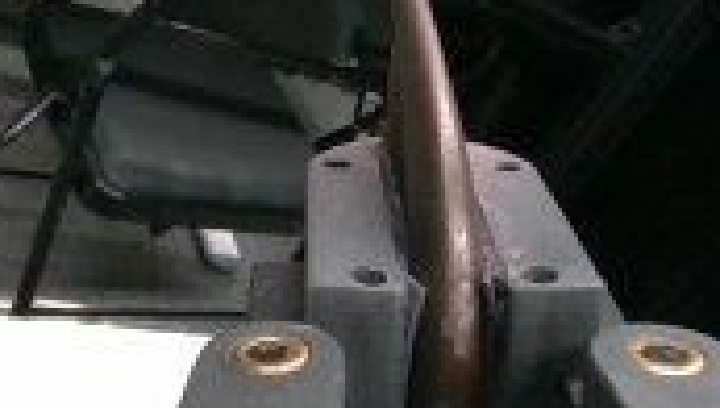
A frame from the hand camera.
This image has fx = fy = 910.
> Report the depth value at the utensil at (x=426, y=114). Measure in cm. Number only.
10.0
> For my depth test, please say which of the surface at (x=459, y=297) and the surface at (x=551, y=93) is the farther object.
surface at (x=551, y=93)
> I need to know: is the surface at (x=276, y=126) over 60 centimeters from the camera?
Yes
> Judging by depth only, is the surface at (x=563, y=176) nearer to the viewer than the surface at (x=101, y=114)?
No
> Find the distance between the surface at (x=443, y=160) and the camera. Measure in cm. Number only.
9.6
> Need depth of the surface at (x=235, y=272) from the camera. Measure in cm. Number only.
167.4
